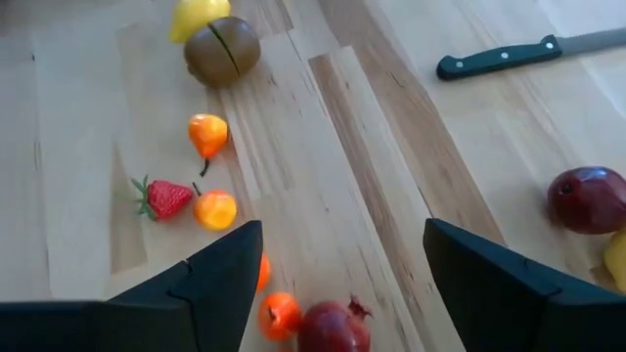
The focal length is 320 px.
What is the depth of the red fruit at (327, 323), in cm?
20.3
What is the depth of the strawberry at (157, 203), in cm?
24.6
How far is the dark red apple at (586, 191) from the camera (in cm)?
21.8
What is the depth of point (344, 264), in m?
0.24
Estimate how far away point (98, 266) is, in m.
0.26
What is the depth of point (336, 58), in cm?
29.7
